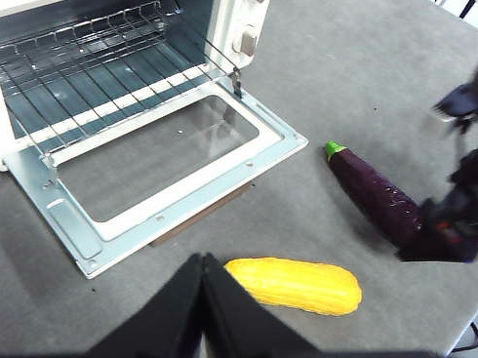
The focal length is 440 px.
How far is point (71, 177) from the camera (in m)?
0.492
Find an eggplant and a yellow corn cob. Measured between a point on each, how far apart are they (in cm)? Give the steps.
Eggplant: at (392, 212), depth ≈ 47.9 cm
Yellow corn cob: at (321, 288), depth ≈ 40.6 cm
Difference across the image ≈ 11.6 cm
Depth difference = 47.9 - 40.6 = 7.3 cm
Distance = sqrt(difference across the image^2 + depth difference^2) = sqrt(11.6^2 + 7.3^2) = 13.7 cm
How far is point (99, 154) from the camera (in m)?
0.518
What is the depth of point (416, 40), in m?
0.773
